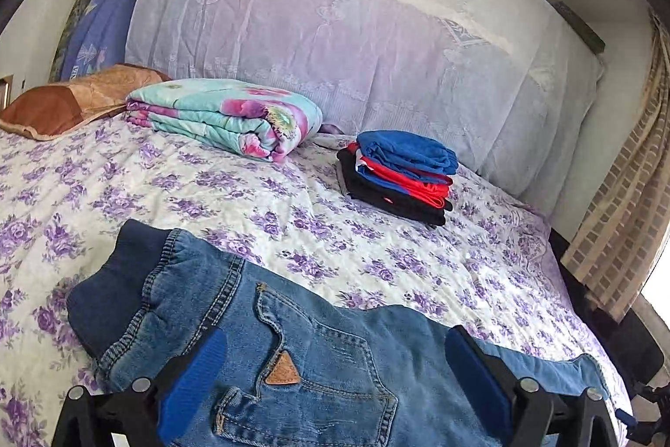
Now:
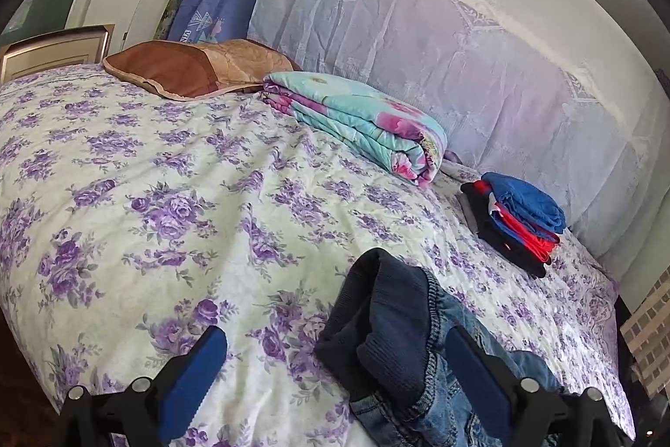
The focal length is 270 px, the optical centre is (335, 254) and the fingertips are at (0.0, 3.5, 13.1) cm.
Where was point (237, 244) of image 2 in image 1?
[34, 246]
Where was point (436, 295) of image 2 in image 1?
[171, 252]
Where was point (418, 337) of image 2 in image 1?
[134, 296]
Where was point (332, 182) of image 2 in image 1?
[159, 178]
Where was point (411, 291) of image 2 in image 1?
[136, 251]
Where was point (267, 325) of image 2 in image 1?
[43, 305]
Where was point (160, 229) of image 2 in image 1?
[2, 250]
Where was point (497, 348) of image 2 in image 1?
[322, 306]
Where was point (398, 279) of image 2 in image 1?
[127, 243]
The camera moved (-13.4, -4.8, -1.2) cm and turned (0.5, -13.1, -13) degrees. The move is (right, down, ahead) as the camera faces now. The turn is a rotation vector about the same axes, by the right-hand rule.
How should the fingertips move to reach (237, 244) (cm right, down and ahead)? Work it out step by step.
Same point in image 1: (34, 246)
Lens distortion: too large to triangulate
Depth ≈ 17.0 cm
Right of the camera ≈ -6.4 cm
Down from the camera ≈ -0.7 cm
From the fingertips = (right, down, depth) − fingertips = (-6.4, -0.7, 17.0) − (0.0, 3.5, 13.1) = (-6.4, -4.2, 3.9) cm
Between the fingers? no
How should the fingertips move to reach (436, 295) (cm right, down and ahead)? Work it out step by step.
Same point in image 1: (171, 252)
Lens distortion: too large to triangulate
Depth ≈ 17.5 cm
Right of the camera ≈ 6.9 cm
Down from the camera ≈ 2.8 cm
From the fingertips = (right, down, depth) − fingertips = (6.9, 2.8, 17.5) − (0.0, 3.5, 13.1) = (6.9, -0.7, 4.4) cm
Between the fingers? no
